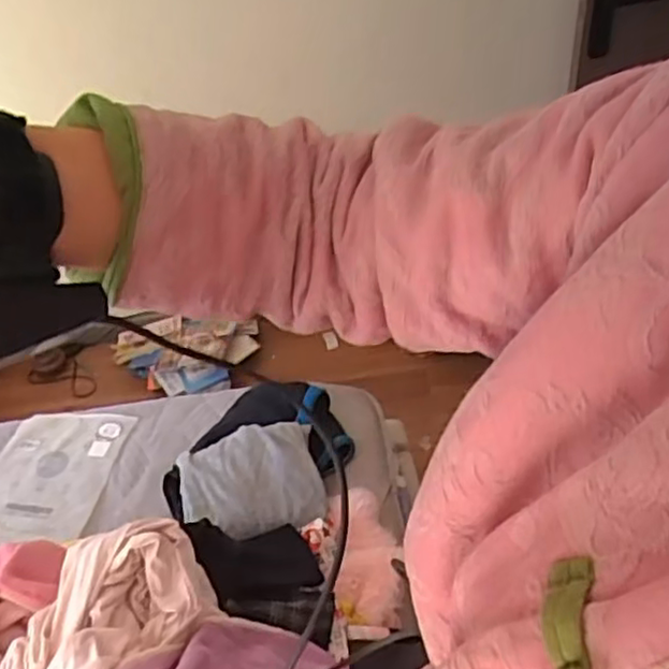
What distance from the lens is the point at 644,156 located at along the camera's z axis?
0.26m

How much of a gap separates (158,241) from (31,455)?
1084 millimetres

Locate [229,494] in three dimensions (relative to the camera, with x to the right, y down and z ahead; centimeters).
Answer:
(-15.6, 23.7, 105.7)

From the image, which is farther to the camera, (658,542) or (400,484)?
(400,484)

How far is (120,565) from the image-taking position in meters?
0.77

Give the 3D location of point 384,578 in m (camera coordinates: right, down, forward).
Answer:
(0.071, 0.344, 0.999)

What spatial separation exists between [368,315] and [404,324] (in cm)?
3.0

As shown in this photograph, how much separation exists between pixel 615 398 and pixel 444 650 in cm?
17.1

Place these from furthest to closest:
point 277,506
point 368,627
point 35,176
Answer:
point 277,506
point 368,627
point 35,176

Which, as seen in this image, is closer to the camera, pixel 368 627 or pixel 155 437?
pixel 368 627

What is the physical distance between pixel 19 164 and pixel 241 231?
107 mm

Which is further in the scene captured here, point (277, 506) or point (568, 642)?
point (277, 506)

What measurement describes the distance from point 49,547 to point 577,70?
1724 mm

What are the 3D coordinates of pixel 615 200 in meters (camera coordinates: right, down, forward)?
(0.108, -0.051, 0.270)

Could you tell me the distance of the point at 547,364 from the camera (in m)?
0.26

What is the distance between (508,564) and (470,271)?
137 mm

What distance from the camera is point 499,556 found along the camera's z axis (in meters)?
0.26

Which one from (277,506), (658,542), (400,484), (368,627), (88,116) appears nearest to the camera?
(658,542)

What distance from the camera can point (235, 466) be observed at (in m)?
1.09

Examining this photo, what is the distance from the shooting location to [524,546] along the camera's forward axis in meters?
0.25

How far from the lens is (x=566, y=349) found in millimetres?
256

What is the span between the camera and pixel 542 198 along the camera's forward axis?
11.83 inches

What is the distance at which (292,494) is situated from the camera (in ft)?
3.54
